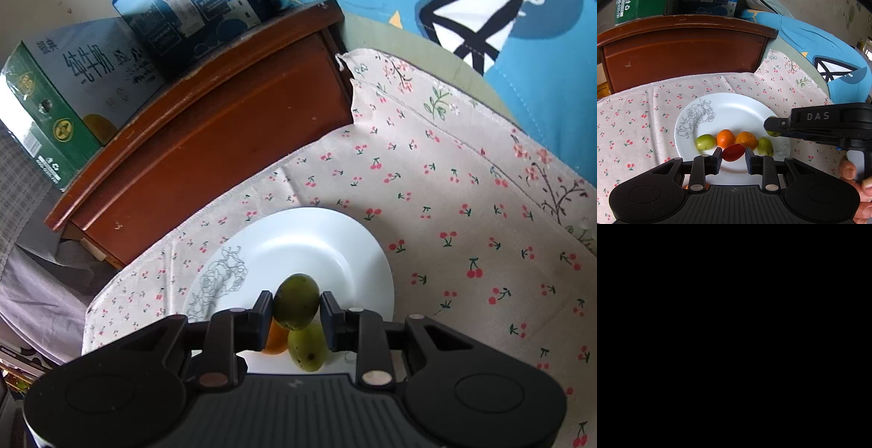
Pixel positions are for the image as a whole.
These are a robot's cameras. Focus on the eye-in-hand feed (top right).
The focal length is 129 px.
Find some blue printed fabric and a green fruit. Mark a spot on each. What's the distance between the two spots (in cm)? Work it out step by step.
Blue printed fabric: at (820, 48), depth: about 22.1 cm
Green fruit: at (705, 141), depth: about 18.1 cm
Offset across the image: about 31.9 cm
Depth offset = 22.1 - 18.1 = 4.0 cm
Distance = sqrt(offset across the image^2 + depth offset^2) = sqrt(31.9^2 + 4.0^2) = 32.1 cm
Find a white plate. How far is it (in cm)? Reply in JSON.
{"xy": [734, 110], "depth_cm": 26.7}
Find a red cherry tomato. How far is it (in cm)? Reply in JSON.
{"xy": [733, 152], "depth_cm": 14.5}
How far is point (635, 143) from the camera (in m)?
0.168
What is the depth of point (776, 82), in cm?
35.9
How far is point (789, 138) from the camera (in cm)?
25.4
